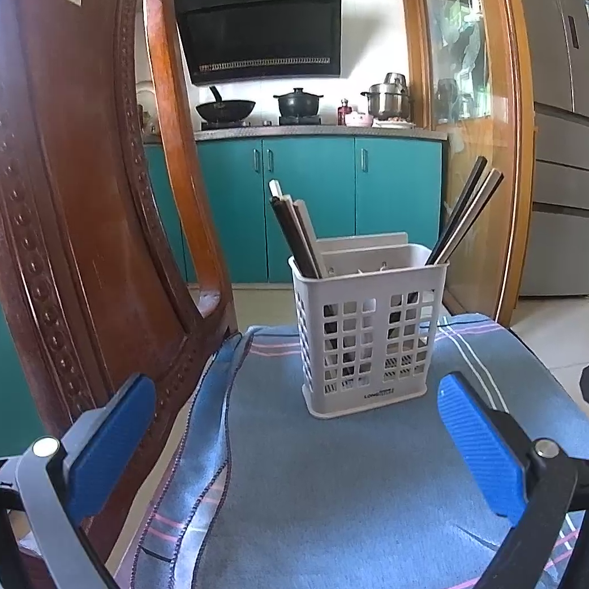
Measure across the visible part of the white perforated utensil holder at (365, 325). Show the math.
Real size ≈ 15.4 cm
Opposite edges: (366, 247), (382, 405)
Size in pixels = √((382 − 366)² + (405 − 247)²) = 159 px
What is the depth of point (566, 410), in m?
0.255
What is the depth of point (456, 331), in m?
0.429
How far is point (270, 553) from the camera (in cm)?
18.0
